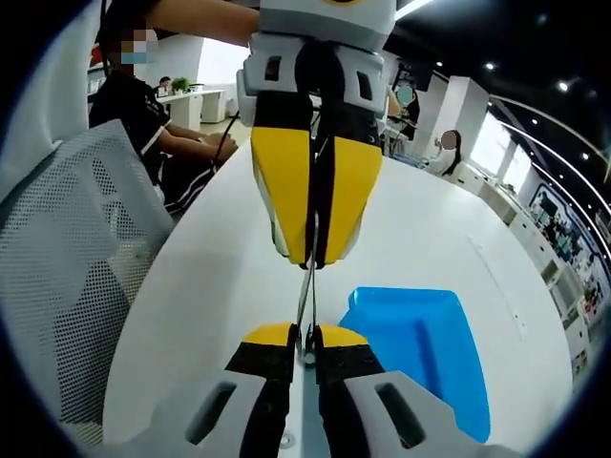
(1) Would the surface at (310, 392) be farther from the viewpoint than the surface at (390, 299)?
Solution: no
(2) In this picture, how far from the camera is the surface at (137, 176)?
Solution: About 16.3 cm.
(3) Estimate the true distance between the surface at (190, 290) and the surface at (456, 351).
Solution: Approximately 25.9 cm.
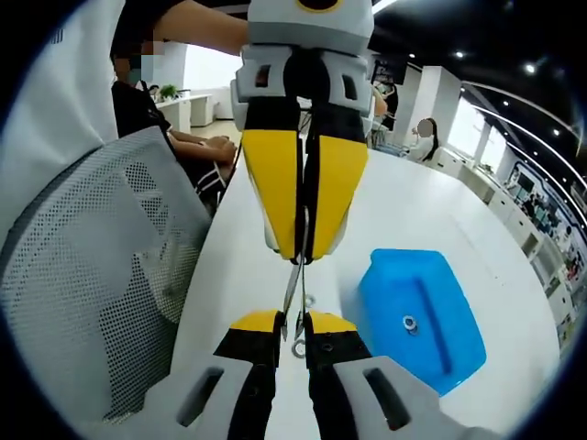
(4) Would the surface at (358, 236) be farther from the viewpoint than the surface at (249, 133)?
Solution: yes
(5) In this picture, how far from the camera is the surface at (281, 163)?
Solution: About 6.7 cm.
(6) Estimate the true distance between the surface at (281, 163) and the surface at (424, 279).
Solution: Approximately 26.1 cm.
